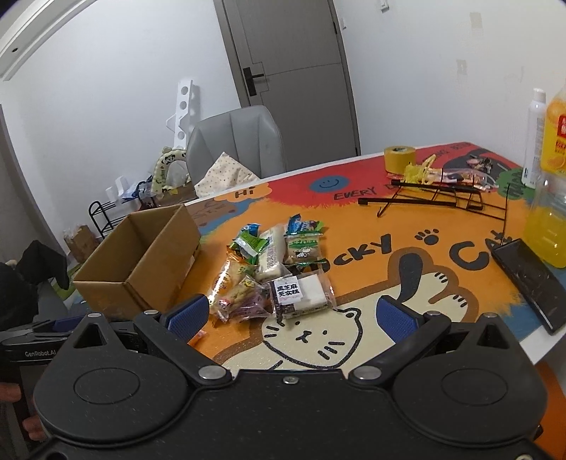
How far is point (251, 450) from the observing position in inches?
1.36

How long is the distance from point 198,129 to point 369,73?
1.122 meters

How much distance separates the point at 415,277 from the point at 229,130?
1.115 metres

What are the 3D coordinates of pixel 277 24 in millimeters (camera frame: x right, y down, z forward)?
(-96, -1572, 1532)

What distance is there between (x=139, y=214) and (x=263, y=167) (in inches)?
30.96

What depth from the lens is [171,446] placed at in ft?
0.106

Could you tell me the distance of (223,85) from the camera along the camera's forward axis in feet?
5.761

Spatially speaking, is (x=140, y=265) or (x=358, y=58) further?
(x=358, y=58)

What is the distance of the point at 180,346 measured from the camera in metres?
0.066

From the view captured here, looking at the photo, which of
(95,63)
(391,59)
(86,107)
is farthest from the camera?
(86,107)

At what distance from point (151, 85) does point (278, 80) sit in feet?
3.335

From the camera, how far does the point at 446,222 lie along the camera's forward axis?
40.3 centimetres

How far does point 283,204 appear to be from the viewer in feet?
1.896

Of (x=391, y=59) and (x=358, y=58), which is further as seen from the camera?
(x=358, y=58)

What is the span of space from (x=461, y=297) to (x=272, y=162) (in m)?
0.995

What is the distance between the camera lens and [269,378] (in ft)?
0.184

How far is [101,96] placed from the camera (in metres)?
1.570

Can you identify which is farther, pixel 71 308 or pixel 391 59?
pixel 391 59

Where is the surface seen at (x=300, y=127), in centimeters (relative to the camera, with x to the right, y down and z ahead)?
(7.7, -85.8, 201.9)

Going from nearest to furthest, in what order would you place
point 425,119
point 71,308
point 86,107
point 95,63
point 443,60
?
point 71,308
point 443,60
point 425,119
point 95,63
point 86,107

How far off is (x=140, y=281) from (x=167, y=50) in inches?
80.43

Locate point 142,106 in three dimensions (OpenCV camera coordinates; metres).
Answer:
(-1.199, -1.026, 1.710)

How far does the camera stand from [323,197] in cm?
56.3
